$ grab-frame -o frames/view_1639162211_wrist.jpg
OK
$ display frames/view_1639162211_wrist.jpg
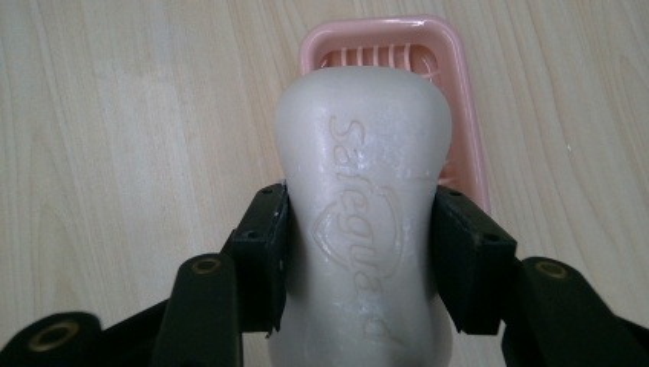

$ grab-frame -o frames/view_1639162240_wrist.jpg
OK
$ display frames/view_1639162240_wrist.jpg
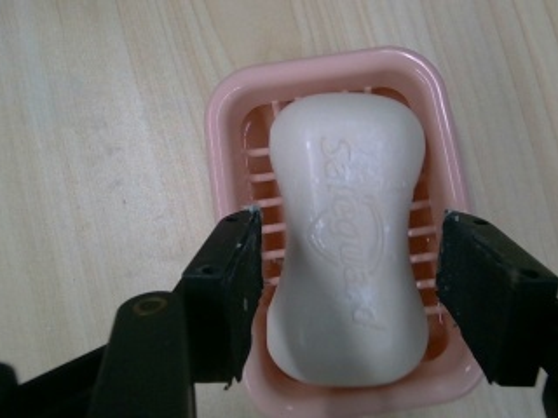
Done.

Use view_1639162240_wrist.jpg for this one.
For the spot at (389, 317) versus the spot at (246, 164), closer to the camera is the spot at (389, 317).
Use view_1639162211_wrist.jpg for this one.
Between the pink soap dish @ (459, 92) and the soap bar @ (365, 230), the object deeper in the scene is the pink soap dish.
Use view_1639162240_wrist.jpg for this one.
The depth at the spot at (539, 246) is 14.8 centimeters.
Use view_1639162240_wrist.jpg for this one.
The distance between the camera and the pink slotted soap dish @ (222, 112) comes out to 12.9 centimeters.
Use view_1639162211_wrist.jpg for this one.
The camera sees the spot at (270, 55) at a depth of 19.5 centimeters.
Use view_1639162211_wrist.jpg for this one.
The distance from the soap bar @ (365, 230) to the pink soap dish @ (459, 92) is 12.5 centimeters.
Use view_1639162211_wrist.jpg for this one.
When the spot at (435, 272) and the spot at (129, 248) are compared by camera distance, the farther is the spot at (129, 248).
